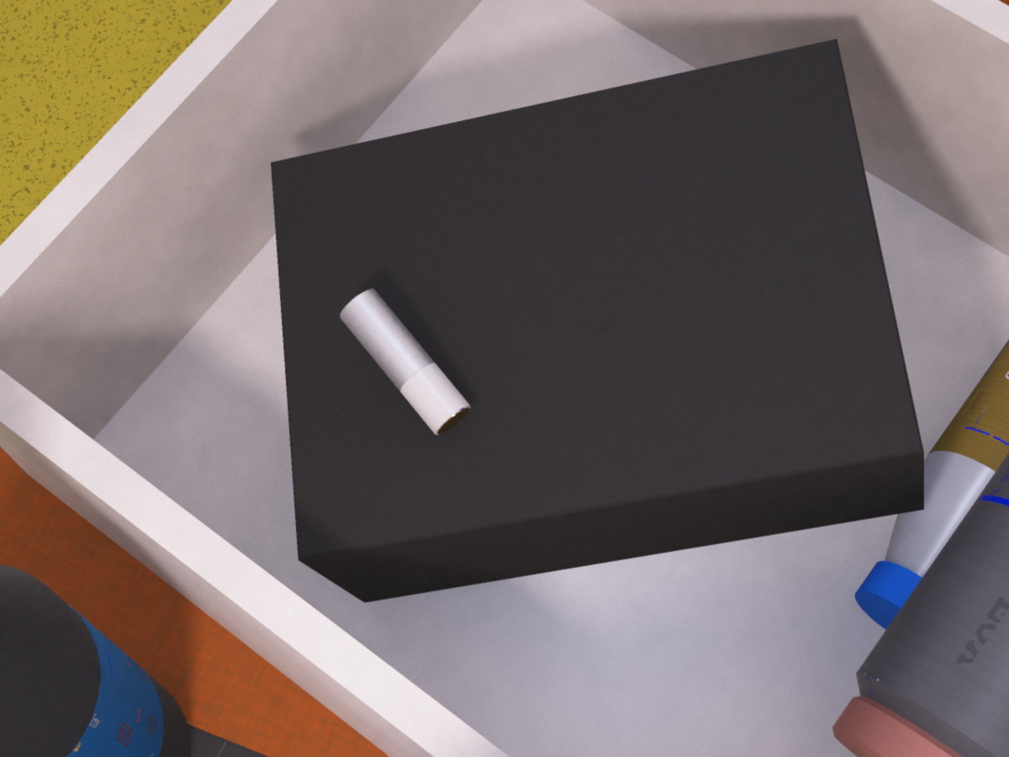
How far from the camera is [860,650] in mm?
580

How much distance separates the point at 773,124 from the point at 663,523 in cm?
13.4

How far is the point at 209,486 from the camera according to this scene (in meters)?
0.615

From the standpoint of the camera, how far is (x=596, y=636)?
58.7 centimetres

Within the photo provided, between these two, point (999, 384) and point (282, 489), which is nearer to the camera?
point (999, 384)

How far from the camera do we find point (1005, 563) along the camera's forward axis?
48.9 cm

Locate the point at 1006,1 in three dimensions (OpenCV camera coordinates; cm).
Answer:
(20.5, -15.4, 68.1)

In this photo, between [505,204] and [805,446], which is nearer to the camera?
[805,446]

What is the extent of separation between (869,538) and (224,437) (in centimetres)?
23.9

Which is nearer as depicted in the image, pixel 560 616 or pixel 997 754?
pixel 997 754

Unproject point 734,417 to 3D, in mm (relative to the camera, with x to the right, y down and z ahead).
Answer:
(71, 12, 513)

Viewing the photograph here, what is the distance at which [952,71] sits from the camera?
56.5cm

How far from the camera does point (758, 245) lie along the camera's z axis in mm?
529

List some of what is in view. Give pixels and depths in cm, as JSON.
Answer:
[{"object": "box", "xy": [596, 331], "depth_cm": 53.2}]

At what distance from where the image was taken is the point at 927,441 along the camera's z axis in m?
0.608

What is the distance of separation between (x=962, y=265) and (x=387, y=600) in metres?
0.251

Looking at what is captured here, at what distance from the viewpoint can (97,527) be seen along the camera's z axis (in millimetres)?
611

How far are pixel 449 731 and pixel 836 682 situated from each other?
0.572ft
